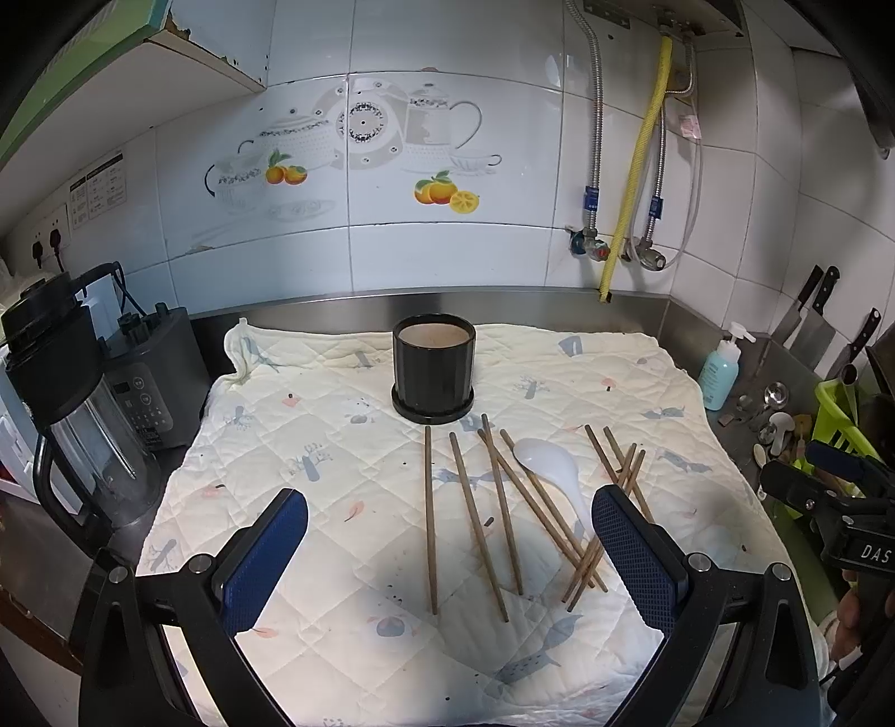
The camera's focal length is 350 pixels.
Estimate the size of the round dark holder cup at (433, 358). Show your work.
True span ≈ 15.2 cm
Edges: (432, 424), (434, 313)
Span in the image = √((434 - 432)² + (424 - 313)²) = 111 px
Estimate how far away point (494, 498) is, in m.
0.348
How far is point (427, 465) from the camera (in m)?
0.380
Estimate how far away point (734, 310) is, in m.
0.476
